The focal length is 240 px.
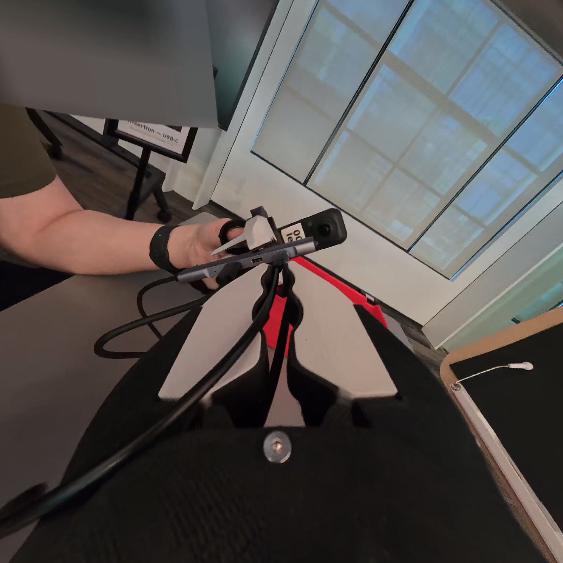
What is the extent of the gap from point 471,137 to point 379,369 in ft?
11.293

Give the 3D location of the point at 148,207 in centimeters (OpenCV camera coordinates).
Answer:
(-114.9, -64.7, 207.5)

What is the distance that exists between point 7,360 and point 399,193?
10.554 feet

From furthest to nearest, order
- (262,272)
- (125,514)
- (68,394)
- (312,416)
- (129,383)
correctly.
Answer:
(312,416), (68,394), (262,272), (129,383), (125,514)

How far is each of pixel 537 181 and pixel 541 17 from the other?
1414 millimetres

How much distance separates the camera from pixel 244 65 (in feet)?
3.736

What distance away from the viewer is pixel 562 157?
247.4 cm

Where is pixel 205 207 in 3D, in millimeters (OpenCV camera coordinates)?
(-885, -874, 2793)

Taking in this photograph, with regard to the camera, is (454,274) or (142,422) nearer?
(142,422)

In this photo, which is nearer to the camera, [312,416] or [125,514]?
[125,514]

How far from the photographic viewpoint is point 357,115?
2.473 metres

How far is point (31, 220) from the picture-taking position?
30.5 centimetres

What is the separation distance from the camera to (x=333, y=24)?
7.128ft

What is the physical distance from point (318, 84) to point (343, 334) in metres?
3.060

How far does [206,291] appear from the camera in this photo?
29.7 centimetres

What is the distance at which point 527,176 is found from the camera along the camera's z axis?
101.75 inches

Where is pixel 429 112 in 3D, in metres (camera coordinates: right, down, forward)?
(1.496, -1.713, 2.413)

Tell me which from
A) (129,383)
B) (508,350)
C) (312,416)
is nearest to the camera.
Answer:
(129,383)

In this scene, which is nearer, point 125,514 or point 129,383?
point 125,514

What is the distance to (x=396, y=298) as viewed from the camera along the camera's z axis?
10.701 feet

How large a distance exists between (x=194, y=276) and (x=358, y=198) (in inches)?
117.95

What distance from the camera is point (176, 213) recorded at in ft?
7.447

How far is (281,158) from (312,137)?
15.37 inches
